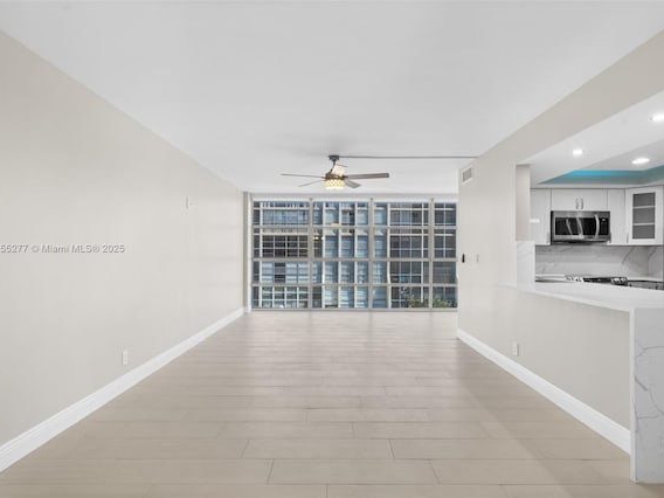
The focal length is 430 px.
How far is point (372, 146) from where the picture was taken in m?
5.16

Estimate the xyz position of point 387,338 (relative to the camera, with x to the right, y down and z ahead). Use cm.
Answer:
(85, 136, 657)

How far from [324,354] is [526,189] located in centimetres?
310

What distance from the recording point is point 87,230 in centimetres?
355

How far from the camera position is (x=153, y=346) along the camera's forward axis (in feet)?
15.9

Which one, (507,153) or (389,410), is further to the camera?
(507,153)

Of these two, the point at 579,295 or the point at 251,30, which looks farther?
the point at 579,295

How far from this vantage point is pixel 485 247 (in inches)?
217

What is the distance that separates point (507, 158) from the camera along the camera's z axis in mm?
4710

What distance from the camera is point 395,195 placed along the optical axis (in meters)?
9.43

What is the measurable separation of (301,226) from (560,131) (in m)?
6.78

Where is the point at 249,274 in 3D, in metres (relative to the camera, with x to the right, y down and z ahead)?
(-1.77, 0.54, 9.46)

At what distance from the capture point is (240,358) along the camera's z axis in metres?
5.41

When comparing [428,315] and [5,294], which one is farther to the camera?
[428,315]

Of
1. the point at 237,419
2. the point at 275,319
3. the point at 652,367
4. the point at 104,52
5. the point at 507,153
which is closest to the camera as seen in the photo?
the point at 652,367

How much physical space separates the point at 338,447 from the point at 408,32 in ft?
8.73

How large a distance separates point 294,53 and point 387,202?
7062 mm

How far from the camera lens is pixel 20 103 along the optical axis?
280cm

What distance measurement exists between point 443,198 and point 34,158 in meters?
8.04

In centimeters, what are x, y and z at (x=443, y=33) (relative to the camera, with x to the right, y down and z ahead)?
(66, -126, 252)

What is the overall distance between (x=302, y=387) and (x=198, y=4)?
327cm

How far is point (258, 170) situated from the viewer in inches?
267

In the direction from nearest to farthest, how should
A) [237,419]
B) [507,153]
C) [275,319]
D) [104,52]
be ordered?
[104,52], [237,419], [507,153], [275,319]
